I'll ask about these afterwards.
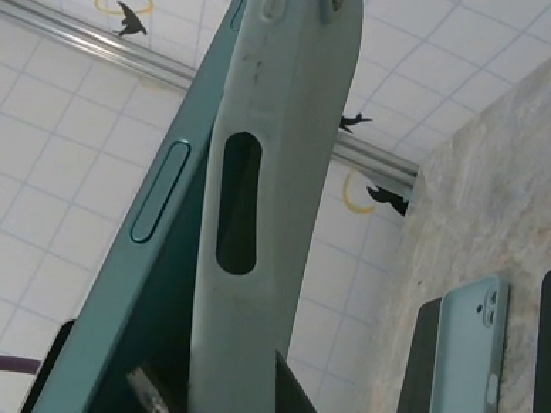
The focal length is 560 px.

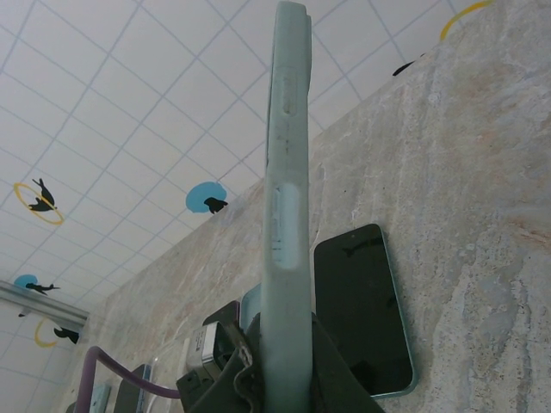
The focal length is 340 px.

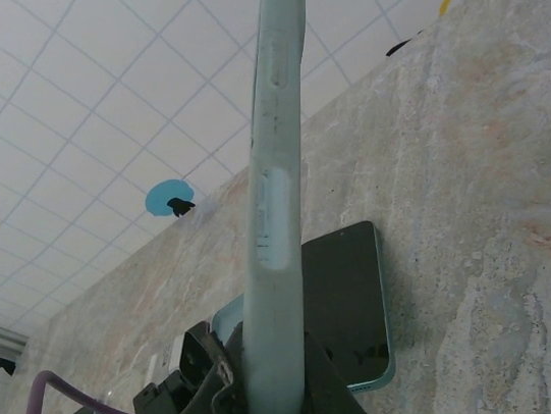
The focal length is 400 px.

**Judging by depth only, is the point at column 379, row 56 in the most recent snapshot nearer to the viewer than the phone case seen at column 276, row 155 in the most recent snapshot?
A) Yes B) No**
B

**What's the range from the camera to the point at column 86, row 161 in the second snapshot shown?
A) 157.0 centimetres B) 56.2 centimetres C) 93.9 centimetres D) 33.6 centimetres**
B

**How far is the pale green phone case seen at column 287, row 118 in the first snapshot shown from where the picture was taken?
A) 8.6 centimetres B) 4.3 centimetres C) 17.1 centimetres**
A

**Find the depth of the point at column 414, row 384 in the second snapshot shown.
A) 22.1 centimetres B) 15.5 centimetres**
A

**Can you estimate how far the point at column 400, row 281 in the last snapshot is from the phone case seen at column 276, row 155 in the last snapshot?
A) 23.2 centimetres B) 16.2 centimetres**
A

